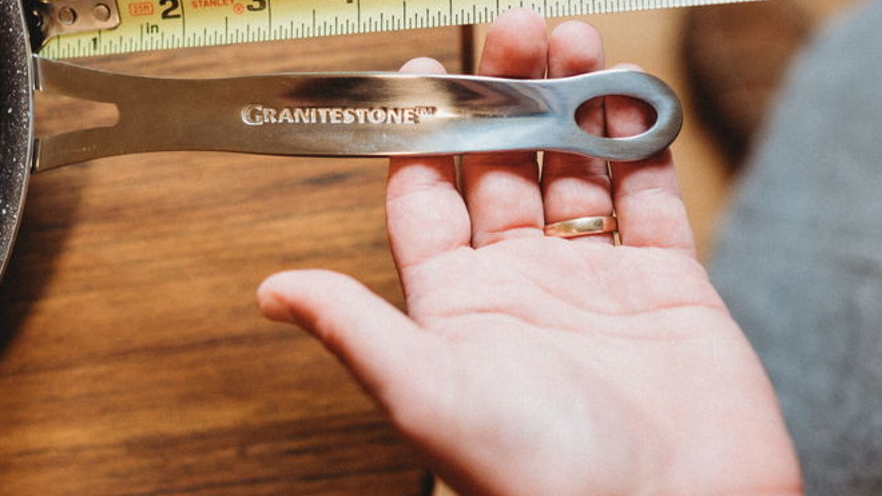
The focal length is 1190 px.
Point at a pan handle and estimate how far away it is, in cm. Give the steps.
Pixel: (346, 114)
Endpoints: (39, 90), (678, 114)
Apparent size = sqrt((678 - 39)^2 + (114 - 90)^2) = 639 px
Real size ≈ 16.7 cm
Distance from the camera = focal length * real size / apparent size = 1190 * 16.7 / 639 = 31.1 cm
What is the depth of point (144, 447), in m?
0.324
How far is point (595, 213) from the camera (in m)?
0.334
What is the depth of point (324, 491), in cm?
32.1
